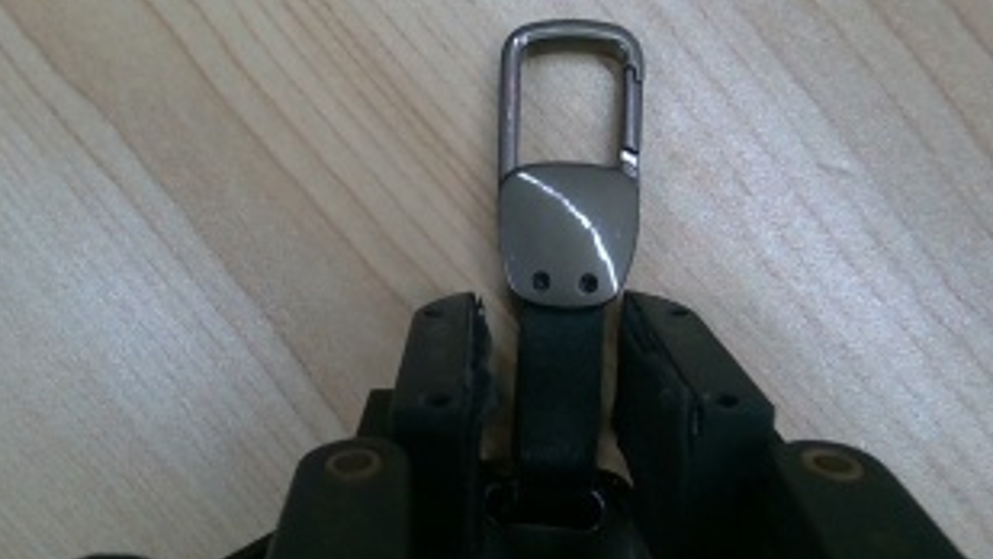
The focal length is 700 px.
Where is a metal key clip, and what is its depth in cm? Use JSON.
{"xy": [570, 200], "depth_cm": 8.5}
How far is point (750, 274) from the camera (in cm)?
10.8
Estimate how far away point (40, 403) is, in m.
0.12
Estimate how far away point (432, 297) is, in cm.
11.1
